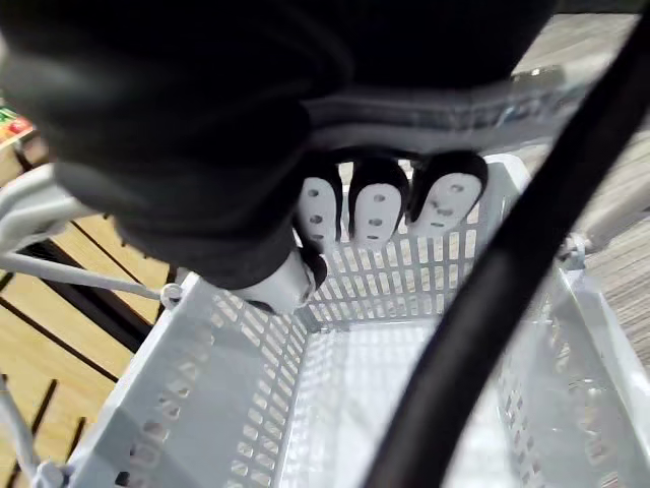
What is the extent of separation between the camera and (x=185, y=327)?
23.2cm

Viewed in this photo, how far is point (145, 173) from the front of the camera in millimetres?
54

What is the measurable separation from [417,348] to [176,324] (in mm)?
275

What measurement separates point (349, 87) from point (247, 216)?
0.034 meters

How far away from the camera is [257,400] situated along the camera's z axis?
309mm

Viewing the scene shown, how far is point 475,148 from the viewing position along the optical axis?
0.075 m

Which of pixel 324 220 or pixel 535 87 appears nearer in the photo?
pixel 535 87

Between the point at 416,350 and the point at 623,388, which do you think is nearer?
the point at 623,388

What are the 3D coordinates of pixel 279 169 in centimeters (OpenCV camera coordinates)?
(-0.8, -1.8, 6.4)

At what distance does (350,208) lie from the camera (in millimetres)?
99

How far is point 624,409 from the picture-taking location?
0.369 ft

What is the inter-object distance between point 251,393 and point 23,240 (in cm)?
23.7

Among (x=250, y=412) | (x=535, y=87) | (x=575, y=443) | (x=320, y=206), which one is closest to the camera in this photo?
(x=535, y=87)

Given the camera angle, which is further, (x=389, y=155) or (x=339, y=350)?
(x=339, y=350)

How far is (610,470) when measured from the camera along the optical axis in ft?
0.393

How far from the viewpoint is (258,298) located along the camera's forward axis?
9.9 centimetres

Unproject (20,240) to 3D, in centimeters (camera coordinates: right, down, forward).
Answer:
(-11.4, -0.6, 11.7)

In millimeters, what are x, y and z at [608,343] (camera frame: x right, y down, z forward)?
(121, 36, 125)

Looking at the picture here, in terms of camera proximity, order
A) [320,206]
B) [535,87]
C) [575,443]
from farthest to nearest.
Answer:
1. [575,443]
2. [320,206]
3. [535,87]

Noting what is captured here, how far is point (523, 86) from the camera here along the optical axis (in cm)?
6.2

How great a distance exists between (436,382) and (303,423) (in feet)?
1.162

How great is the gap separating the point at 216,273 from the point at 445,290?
313 mm

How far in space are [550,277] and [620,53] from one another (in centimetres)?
13.8
